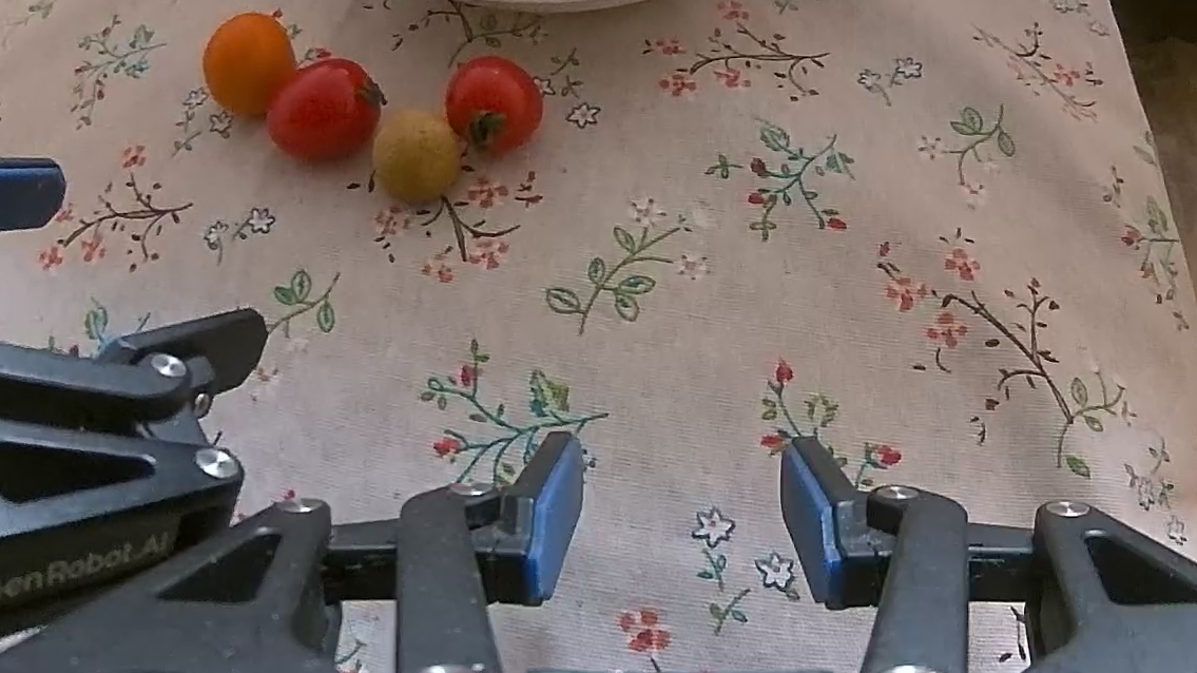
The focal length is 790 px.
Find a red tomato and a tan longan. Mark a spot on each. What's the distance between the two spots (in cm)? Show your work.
Red tomato: at (322, 109), depth ≈ 20.8 cm
Tan longan: at (417, 156), depth ≈ 20.6 cm
Difference across the image ≈ 3.5 cm
Depth difference = 20.8 - 20.6 = 0.2 cm
Straight-line distance = √(difference across the image² + depth difference²) = √(3.5² + 0.2²) = 3.5 cm
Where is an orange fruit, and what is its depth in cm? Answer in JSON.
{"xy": [248, 63], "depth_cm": 21.0}
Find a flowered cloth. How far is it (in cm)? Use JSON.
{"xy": [884, 193], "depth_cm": 22.8}
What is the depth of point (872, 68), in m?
0.258
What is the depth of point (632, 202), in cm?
22.5
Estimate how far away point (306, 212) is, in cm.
21.4
